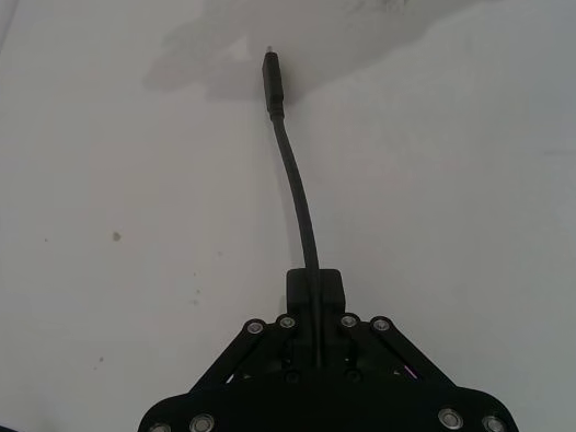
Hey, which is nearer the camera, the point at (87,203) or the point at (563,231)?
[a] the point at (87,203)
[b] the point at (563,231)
b

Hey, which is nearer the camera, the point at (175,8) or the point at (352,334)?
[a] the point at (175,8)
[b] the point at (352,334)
b

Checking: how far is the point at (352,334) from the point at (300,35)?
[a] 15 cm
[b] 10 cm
a

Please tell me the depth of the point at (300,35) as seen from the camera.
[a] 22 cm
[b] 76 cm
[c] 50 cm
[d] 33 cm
a

